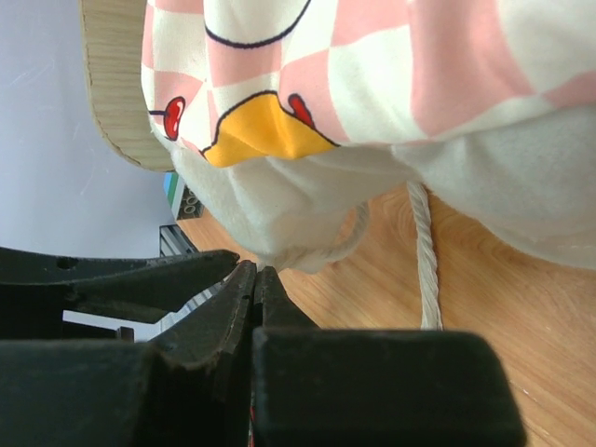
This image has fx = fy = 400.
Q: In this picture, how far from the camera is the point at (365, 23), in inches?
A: About 2.2 in
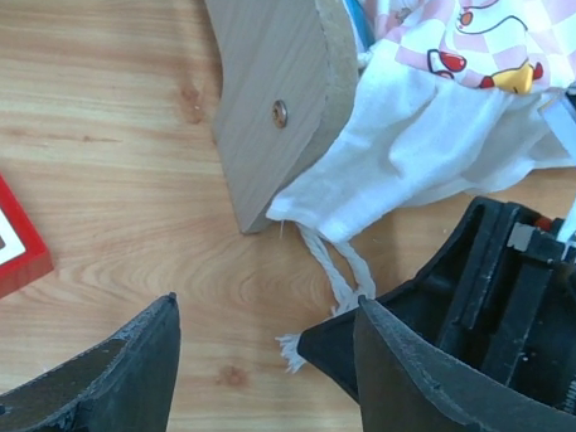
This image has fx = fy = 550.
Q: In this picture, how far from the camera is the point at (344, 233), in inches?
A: About 9.8 in
